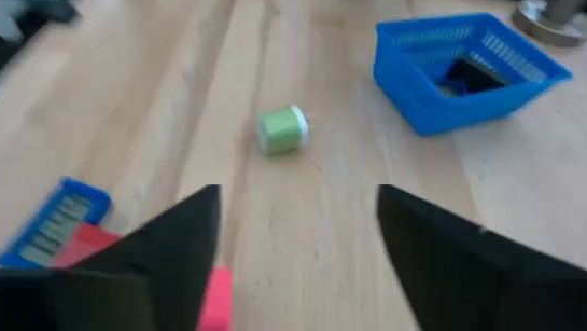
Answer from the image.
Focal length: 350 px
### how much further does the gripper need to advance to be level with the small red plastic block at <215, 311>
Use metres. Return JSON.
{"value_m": 0.037}

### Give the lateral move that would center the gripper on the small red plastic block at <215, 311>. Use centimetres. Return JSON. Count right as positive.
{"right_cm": -3.5}

